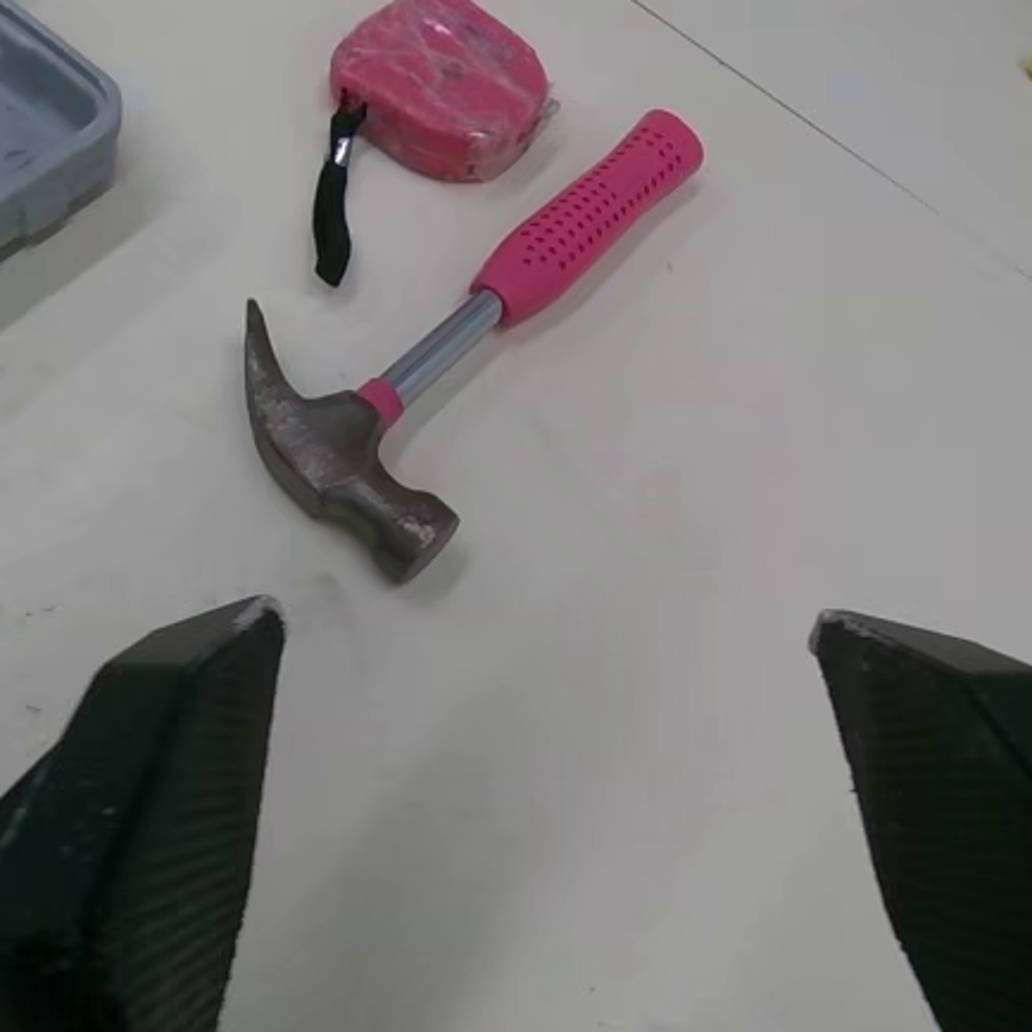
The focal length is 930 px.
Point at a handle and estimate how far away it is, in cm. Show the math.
Pixel: (543, 258)
Opposite edges: (564, 191), (613, 243)
Size in the image = √((613 − 564)² + (243 − 191)²) = 71 px
Physical size ≈ 2.0 cm
Distance = focal length × physical size / size in the image = 930 × 2.0 / 71 = 26.2 cm
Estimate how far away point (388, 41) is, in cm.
26.8
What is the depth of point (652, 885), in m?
0.20
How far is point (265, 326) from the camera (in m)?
0.22
